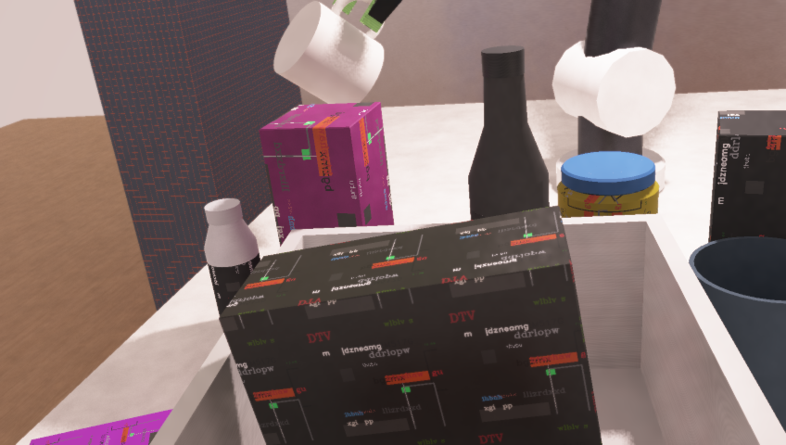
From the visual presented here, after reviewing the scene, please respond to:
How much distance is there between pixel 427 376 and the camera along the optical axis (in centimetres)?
30.5

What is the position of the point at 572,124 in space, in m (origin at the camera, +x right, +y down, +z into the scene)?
(0.293, -0.160, 1.133)

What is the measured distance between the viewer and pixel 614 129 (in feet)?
2.549

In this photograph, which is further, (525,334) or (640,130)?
(640,130)

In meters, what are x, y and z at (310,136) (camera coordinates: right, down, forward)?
(-0.061, -0.064, 0.518)

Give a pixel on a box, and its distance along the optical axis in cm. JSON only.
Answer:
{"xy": [419, 338], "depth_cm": 29.8}

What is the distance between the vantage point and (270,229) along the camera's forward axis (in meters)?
0.848

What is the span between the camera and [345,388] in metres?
0.314

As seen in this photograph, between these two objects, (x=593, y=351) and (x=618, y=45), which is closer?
(x=593, y=351)

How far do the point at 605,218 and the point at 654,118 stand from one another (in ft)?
1.199

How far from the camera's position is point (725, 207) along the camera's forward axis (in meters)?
0.459

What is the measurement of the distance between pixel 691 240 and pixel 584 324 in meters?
0.267

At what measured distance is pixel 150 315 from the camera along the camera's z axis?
7.843 ft

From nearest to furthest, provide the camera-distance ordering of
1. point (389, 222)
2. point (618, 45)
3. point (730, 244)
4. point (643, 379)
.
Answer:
1. point (730, 244)
2. point (643, 379)
3. point (389, 222)
4. point (618, 45)

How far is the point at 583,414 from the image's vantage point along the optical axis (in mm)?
301

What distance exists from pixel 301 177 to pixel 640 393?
29.1 centimetres

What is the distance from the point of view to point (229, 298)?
601mm

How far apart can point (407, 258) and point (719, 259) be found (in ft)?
0.818
